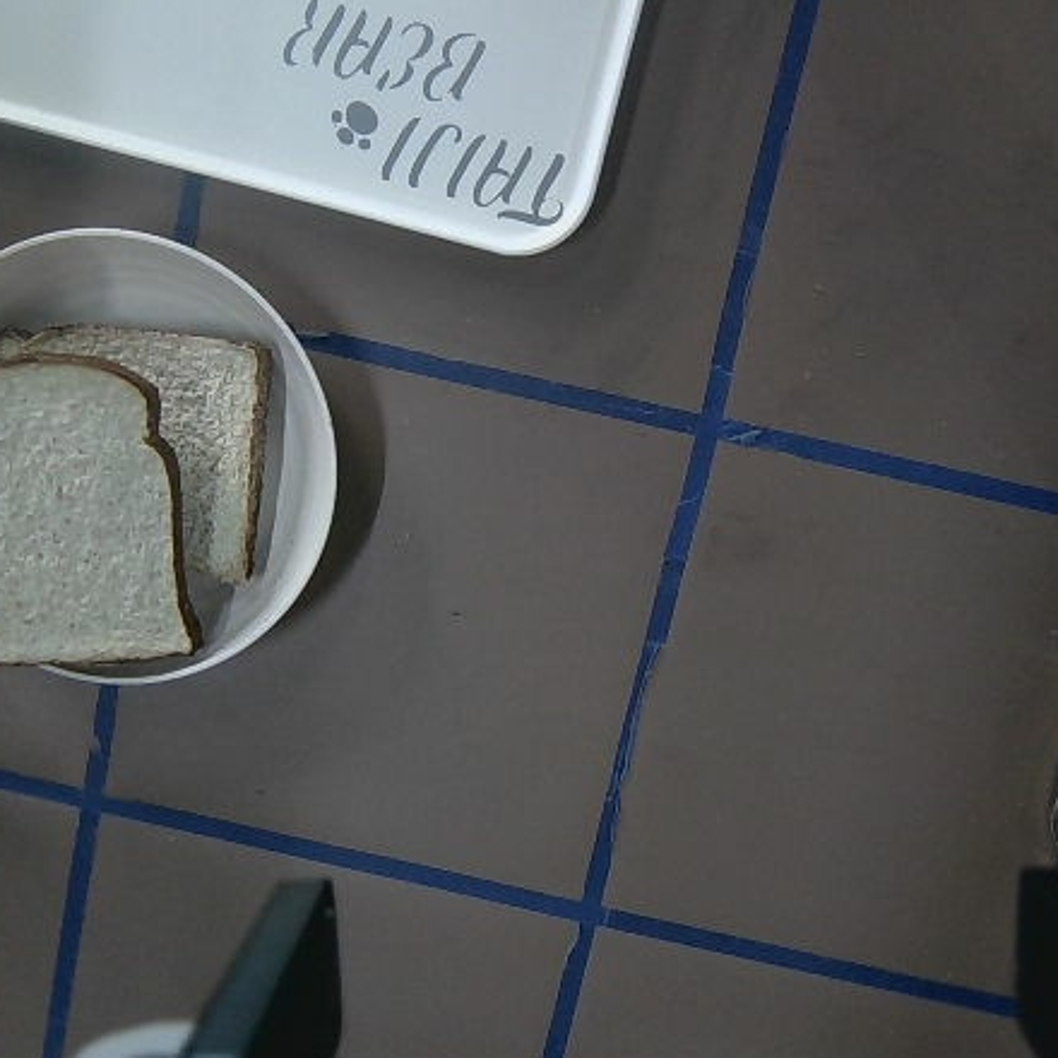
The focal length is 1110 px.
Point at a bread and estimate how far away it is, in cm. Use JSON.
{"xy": [49, 489], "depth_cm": 46.8}
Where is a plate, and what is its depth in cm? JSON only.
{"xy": [66, 277], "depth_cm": 48.6}
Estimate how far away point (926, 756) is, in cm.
51.4
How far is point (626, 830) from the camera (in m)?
0.525
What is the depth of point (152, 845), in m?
0.537
